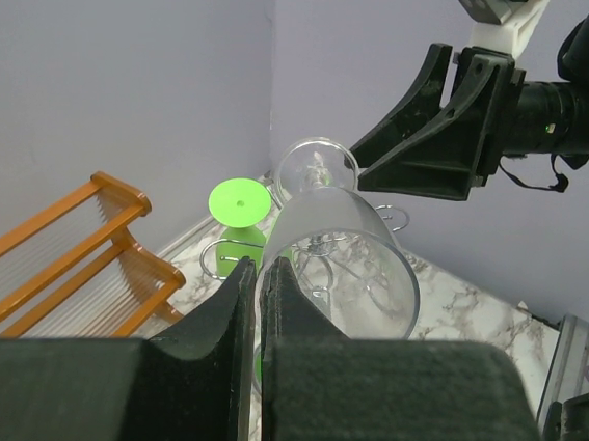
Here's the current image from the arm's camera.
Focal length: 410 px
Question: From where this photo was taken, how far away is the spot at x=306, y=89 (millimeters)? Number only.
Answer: 896

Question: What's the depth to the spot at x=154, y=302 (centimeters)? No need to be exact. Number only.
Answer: 59

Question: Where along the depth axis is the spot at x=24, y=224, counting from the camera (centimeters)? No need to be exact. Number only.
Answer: 50

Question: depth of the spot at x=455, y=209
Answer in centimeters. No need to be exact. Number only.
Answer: 84

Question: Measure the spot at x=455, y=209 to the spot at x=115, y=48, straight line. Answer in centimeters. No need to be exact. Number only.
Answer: 68

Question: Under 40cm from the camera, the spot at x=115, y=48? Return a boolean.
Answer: False

